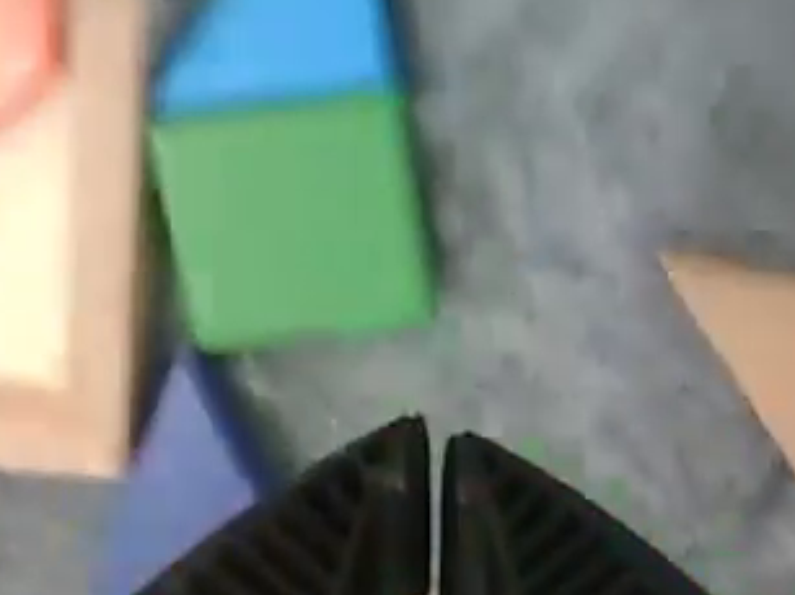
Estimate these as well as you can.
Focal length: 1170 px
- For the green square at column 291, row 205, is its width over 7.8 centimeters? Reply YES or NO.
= NO.
